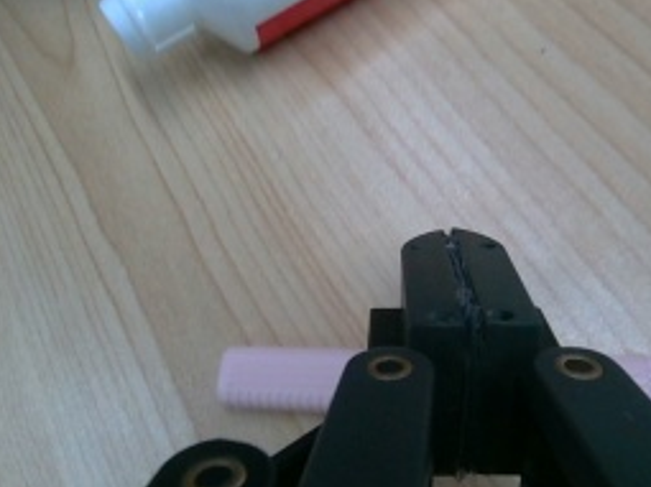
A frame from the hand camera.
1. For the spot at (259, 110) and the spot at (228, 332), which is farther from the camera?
The spot at (259, 110).
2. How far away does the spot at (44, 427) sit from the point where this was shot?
129 mm.
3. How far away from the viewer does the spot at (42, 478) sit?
125 mm.
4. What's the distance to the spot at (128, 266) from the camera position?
139 mm.
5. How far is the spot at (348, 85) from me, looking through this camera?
143 mm.
